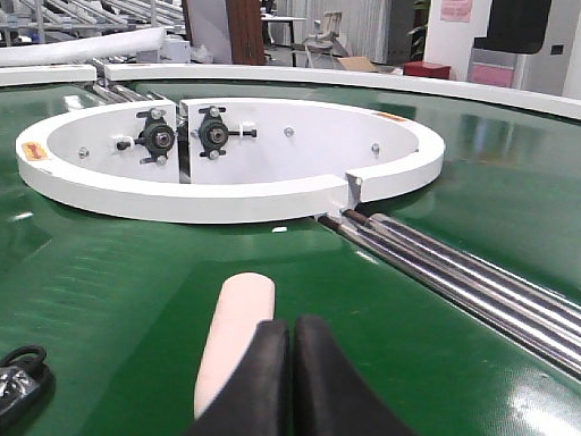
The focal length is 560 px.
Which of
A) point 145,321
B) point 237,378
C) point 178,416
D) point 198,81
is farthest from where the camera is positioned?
point 198,81

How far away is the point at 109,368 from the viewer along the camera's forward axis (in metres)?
0.39

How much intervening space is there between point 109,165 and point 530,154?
28.86 inches

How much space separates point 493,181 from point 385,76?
34.44 inches

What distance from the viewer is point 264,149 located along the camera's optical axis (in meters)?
1.16

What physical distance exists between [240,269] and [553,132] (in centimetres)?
88.2

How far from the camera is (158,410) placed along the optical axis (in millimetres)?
355

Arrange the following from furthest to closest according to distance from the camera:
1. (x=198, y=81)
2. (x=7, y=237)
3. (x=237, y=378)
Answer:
(x=198, y=81) > (x=7, y=237) > (x=237, y=378)

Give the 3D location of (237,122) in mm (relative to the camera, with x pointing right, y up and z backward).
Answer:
(-107, 195, -1141)

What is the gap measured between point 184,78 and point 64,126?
0.81m

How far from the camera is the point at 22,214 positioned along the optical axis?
63.8cm

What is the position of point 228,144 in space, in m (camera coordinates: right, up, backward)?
(-0.126, 0.150, -1.147)

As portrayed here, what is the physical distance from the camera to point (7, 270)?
51.4 cm

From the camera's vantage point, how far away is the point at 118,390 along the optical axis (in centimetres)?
37.2

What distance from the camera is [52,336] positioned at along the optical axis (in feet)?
1.39

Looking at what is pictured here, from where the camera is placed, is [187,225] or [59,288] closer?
[59,288]

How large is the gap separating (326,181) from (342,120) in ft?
1.50

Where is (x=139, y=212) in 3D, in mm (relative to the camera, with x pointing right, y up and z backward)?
(-167, 6, -620)

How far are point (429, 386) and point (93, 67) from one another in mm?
1377

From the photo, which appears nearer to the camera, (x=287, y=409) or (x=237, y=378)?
(x=237, y=378)

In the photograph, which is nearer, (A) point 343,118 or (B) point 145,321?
(B) point 145,321

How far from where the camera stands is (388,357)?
416mm

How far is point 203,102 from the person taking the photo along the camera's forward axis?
111.6 centimetres
